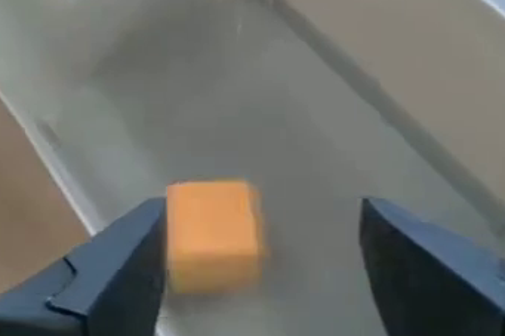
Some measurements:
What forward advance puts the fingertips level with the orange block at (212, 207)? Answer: I'd say 5.6 cm.
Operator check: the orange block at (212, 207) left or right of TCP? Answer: Left, no doubt.
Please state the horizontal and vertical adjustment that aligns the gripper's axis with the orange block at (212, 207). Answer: Move the gripper 1.5 cm left and 2.9 cm down.
